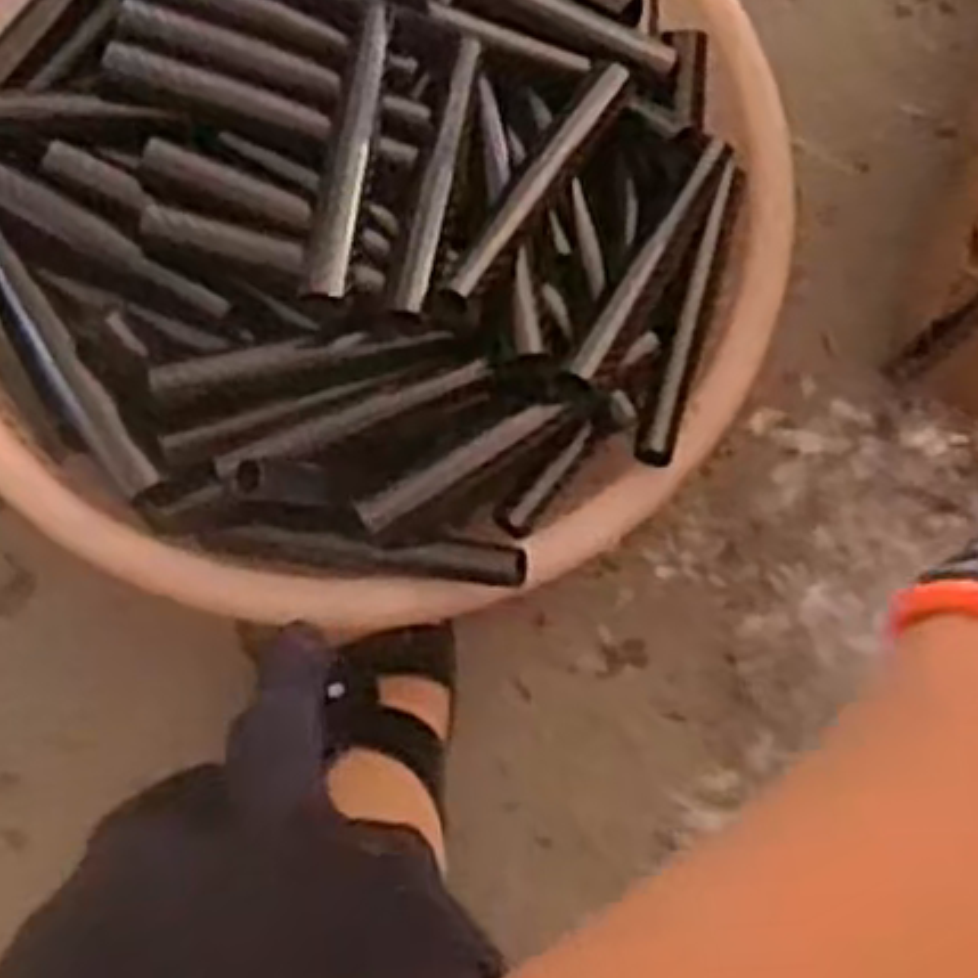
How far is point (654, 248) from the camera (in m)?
0.651
